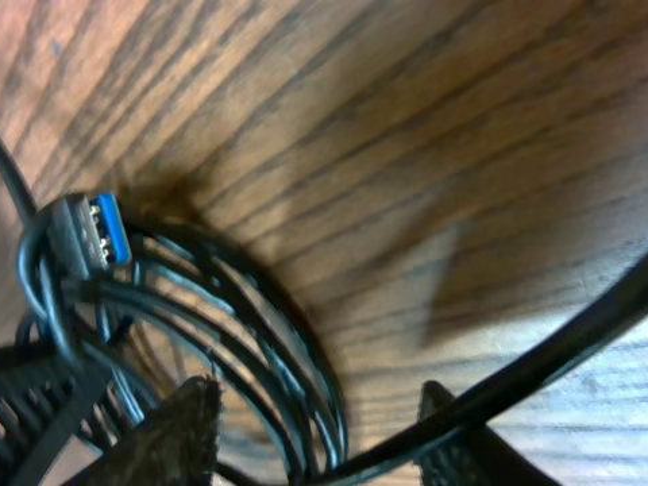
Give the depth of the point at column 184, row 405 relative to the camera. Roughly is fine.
8 cm

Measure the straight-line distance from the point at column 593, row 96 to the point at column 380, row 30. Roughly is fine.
4 cm

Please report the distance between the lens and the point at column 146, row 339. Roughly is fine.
15 cm

